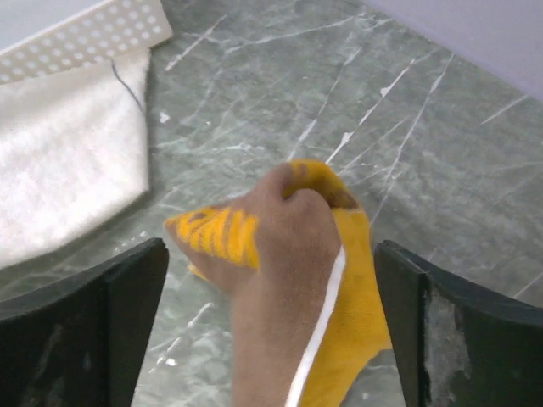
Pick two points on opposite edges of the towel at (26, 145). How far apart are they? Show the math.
Physical span ≈ 18.2 cm
Opposite edges: (13, 83), (50, 251)
Span in pixels = √((50 - 13)² + (251 - 83)²) = 172 px
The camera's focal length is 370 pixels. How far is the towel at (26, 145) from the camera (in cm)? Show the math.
Depth = focal length × physical span / span in pixels = 370 × 18.2 / 172 = 39.2 cm
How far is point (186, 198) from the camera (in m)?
0.39
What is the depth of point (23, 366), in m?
0.06
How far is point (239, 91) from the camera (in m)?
0.42
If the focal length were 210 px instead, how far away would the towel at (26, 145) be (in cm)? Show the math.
Depth = focal length × physical span / span in pixels = 210 × 18.2 / 172 = 22.2 cm
